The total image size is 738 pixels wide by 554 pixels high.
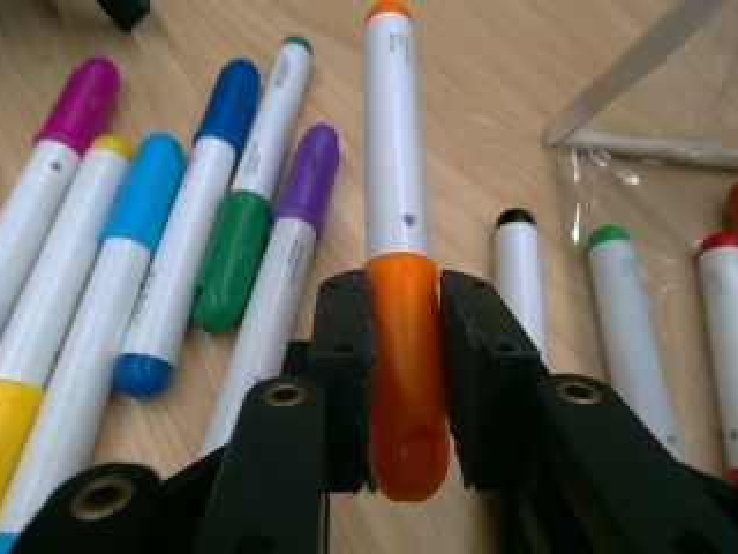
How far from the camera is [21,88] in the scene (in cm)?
19.3

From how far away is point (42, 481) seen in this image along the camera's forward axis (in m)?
0.117

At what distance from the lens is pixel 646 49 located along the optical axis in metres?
0.154

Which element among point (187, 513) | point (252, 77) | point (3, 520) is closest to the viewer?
point (187, 513)

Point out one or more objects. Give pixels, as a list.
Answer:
- orange marker [397,231]

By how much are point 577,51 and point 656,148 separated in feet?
0.238

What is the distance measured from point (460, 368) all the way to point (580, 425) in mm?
24

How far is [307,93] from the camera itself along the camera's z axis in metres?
0.213

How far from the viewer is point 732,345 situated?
16.5cm

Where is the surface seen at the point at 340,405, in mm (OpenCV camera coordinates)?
(-4, 19, 74)

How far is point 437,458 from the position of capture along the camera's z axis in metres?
0.089

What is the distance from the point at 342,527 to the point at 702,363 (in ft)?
0.442

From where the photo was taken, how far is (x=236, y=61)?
0.195 metres

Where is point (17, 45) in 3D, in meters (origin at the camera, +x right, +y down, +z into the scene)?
(-0.146, -0.096, 0.204)

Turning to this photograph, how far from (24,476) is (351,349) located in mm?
97

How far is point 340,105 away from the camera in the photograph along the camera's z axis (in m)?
0.212

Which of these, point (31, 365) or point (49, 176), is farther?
point (49, 176)

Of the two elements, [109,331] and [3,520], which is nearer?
[3,520]
